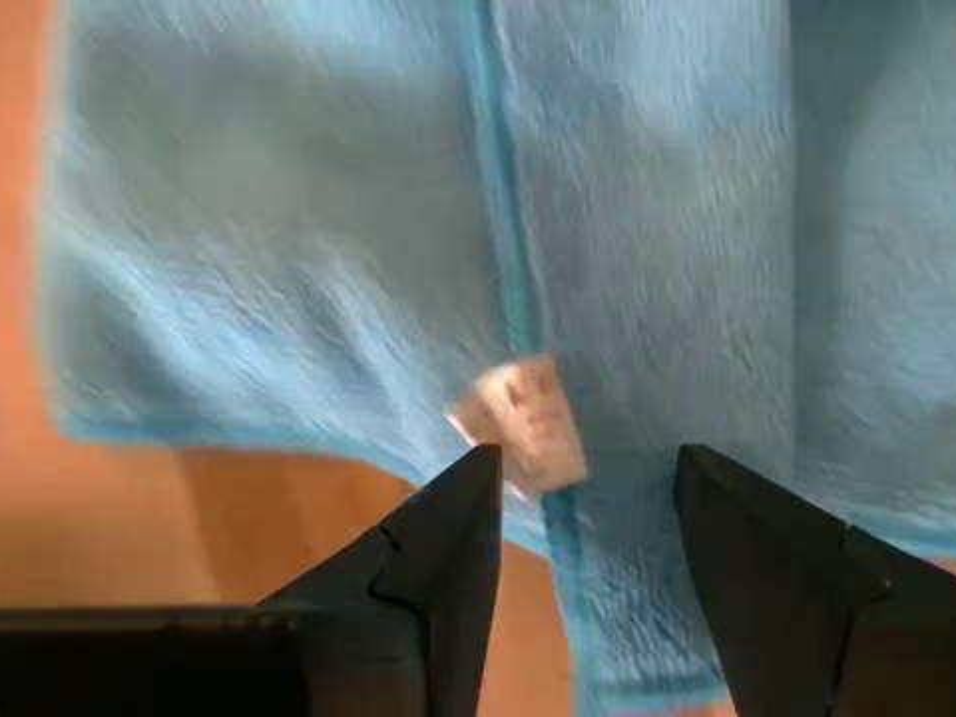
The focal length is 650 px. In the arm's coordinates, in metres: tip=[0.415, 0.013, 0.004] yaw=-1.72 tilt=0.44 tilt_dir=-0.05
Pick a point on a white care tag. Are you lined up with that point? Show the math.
White care tag: pixel (510, 415)
Going straight down, the gripper lands at: (598, 471)
Gap right in the image ≈ -0.016 m
Gap up in the image ≈ 0.011 m
Image right, in the arm's axes = (cos(yaw), sin(yaw)) = (cos(-1.72), sin(-1.72)) = (-0.149, -0.989)
Image up, in the arm's axes = (-sin(yaw), cos(yaw)) = (0.989, -0.149)
Move = gap right * image right + gap up * image up = -0.016 * (-0.149, -0.989) + 0.011 * (0.989, -0.149) = (0.013, 0.014) m
Target = tip + move = (0.415, 0.013) + (0.013, 0.014) = (0.428, 0.027) m
Distance to move = sqrt(0.013^2 + 0.014^2) = 0.019 m
Lined up (within 0.02 m)? 0.019 < 0.02, so yes
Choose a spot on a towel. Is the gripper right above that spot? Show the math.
Towel: pixel (391, 192)
Going straight down, the gripper lands at: (598, 471)
Gap right in the image ≈ -0.041 m
Gap up in the image ≈ 0.055 m
Image right, in the arm's axes = (cos(yaw), sin(yaw)) = (cos(-1.72), sin(-1.72)) = (-0.149, -0.989)
Image up, in the arm's axes = (-sin(yaw), cos(yaw)) = (0.989, -0.149)
Move = gap right * image right + gap up * image up = -0.041 * (-0.149, -0.989) + 0.055 * (0.989, -0.149) = (0.061, 0.032) m
Target = tip + move = (0.415, 0.013) + (0.061, 0.032) = (0.476, 0.045) m
Distance to move = sqrt(0.061^2 + 0.032^2) = 0.069 m
Lined up (within 0.02 m)? 0.069 >= 0.02, so no
